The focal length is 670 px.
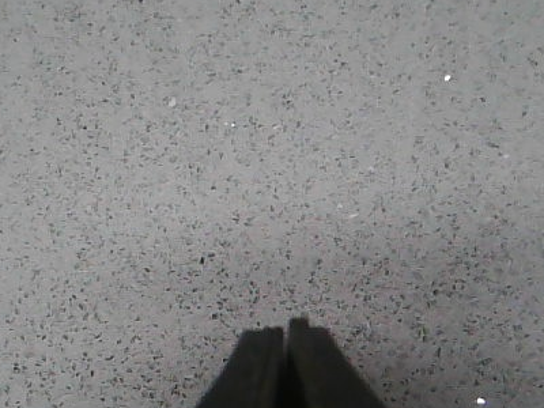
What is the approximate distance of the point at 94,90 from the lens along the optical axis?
37.0cm

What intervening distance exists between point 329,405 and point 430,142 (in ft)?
0.846

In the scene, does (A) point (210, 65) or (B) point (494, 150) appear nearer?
(B) point (494, 150)

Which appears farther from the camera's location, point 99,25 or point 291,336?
point 99,25

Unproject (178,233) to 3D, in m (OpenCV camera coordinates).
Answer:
(-0.047, 0.015, 0.335)

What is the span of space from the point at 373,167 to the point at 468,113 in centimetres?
5.5

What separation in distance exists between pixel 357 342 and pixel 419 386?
33 millimetres

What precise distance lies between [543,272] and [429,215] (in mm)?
57

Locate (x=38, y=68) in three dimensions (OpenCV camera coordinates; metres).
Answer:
(-0.131, -0.076, 0.381)

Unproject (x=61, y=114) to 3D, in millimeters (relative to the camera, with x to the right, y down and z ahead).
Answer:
(-114, -48, 368)

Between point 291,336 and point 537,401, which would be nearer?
point 291,336

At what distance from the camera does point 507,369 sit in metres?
0.289

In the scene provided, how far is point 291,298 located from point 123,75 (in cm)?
15.8

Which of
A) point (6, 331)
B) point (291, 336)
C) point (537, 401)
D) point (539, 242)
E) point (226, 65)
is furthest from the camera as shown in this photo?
point (226, 65)

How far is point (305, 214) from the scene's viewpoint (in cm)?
32.8

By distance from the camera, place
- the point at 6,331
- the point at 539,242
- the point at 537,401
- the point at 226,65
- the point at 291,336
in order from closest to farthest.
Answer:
the point at 291,336
the point at 537,401
the point at 539,242
the point at 6,331
the point at 226,65

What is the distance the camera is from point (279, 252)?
0.323 meters

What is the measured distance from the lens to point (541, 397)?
28.4 centimetres

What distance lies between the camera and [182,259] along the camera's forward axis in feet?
1.081

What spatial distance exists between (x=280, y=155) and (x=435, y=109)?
81 mm

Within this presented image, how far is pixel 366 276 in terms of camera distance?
1.025ft

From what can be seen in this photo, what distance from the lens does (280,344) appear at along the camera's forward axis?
11.3cm

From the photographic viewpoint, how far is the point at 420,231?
31.6cm
